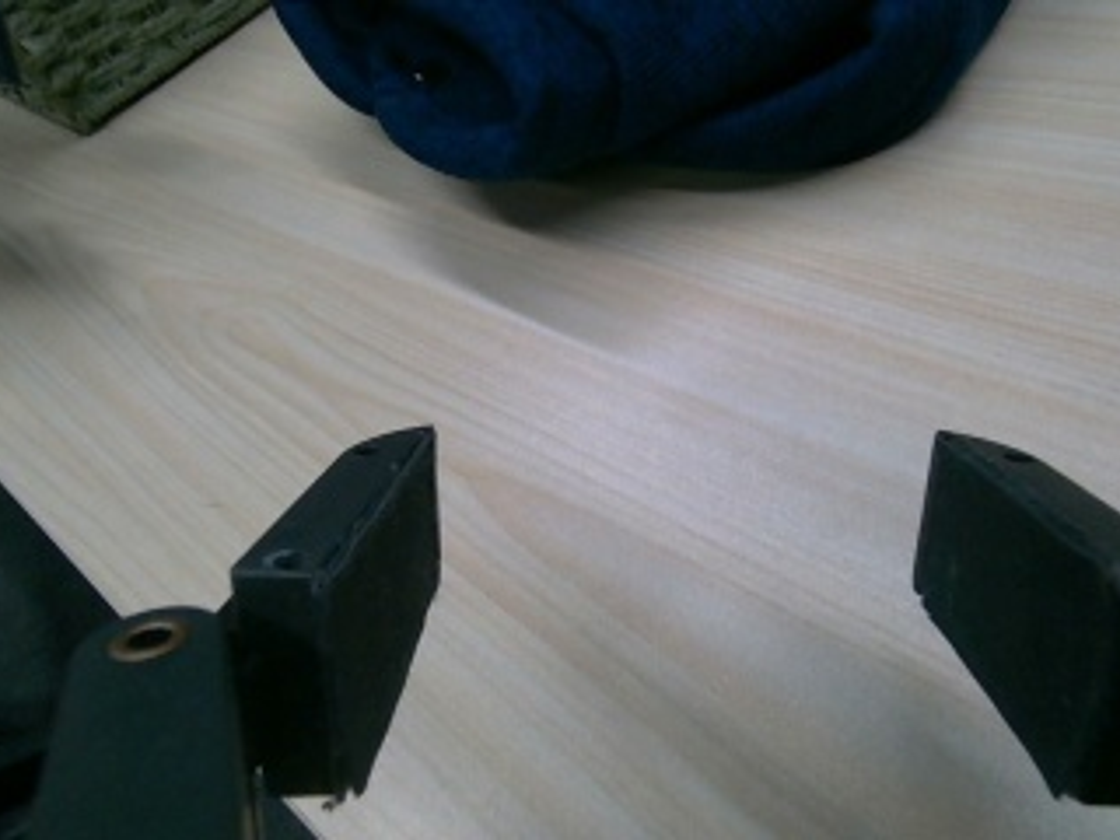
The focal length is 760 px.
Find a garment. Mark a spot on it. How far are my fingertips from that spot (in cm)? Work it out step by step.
Where the fingertips would meet: at (664, 464), depth ~ 11.2 cm
Garment: at (652, 82), depth ~ 16.9 cm
Ahead = object depth - fingertip depth = 16.9 - 11.2 = 5.7 cm
Right of the fingertips ~ 0.2 cm
Down from the fingertips ~ -8.2 cm
Straight-line distance = sqrt(ahead**2 + right**2 + down**2) = sqrt(5.7**2 + 0.2**2 + (-8.2)**2) = 10.0 cm
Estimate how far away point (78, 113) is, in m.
0.329
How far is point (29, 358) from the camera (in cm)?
24.3
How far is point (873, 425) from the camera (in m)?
0.144
